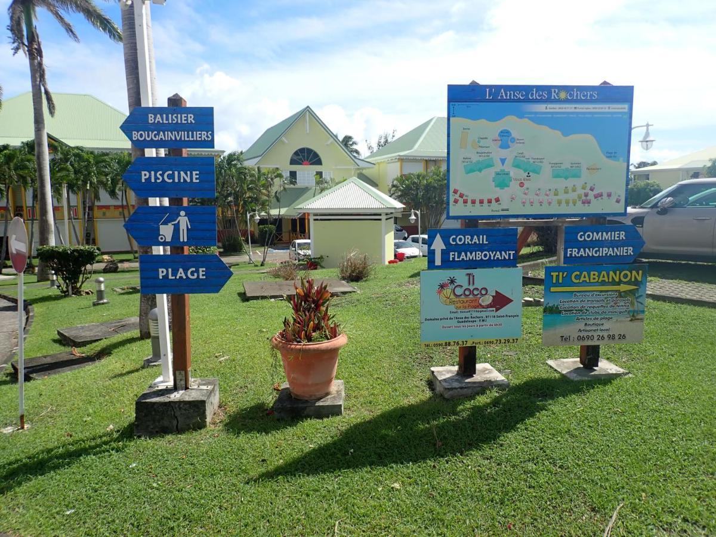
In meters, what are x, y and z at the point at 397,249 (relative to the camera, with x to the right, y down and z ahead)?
(1.85, -0.90, 23.28)

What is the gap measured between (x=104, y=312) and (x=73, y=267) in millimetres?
4197

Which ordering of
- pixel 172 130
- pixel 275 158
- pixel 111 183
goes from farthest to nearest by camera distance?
1. pixel 275 158
2. pixel 111 183
3. pixel 172 130

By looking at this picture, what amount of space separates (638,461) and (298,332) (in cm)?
293

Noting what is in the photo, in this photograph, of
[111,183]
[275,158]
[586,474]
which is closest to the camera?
[586,474]

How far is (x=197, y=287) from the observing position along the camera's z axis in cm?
442

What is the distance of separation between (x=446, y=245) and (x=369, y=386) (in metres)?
1.74

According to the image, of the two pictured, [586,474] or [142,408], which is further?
[142,408]

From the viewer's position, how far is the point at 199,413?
4.52 meters

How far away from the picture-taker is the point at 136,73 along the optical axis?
747 cm

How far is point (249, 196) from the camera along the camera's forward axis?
32.4m

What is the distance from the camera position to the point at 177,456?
4066 mm

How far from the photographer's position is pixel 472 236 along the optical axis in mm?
4852

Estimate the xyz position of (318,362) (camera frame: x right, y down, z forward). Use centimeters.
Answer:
(-36, 86, 459)

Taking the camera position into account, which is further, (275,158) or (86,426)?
(275,158)

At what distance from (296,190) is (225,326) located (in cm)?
3195

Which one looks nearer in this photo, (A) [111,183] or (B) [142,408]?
(B) [142,408]

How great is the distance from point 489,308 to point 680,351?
8.54 ft

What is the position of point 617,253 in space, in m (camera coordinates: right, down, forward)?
(2.65, -0.16, 5.10)

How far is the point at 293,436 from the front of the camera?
169 inches

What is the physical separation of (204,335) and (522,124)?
18.5 ft

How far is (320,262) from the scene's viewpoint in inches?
775

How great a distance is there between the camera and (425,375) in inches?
223
